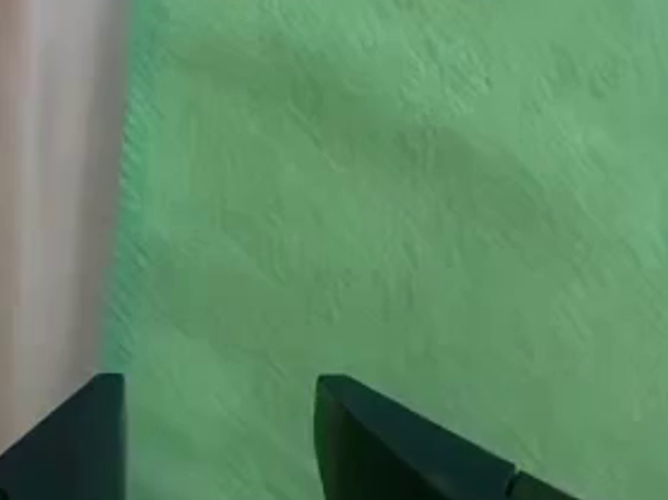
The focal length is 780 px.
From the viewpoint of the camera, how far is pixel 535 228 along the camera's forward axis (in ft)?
0.496

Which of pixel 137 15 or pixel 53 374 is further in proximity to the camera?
pixel 137 15

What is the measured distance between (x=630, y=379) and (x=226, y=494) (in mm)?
72

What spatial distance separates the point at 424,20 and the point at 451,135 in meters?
0.025

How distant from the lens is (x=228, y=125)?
14.9cm

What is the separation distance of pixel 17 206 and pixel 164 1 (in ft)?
0.169

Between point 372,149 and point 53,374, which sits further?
point 372,149

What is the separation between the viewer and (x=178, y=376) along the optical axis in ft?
0.439

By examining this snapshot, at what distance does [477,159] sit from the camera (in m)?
0.154

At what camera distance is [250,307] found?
0.139 m

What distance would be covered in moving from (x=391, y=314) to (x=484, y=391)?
20 mm

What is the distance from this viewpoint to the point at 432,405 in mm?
139

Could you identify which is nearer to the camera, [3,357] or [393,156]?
[3,357]

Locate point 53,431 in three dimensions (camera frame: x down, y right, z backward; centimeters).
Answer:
(1.9, -3.0, -7.8)

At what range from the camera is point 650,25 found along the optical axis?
167 mm

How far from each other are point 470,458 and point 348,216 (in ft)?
0.229

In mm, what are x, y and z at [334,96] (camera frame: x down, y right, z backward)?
(-29, -1, -154)

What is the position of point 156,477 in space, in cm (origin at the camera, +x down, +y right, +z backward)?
(3.9, -3.0, -12.8)

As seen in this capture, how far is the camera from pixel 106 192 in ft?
0.464

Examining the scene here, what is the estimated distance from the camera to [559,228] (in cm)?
15.2

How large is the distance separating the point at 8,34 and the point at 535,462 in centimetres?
12.6
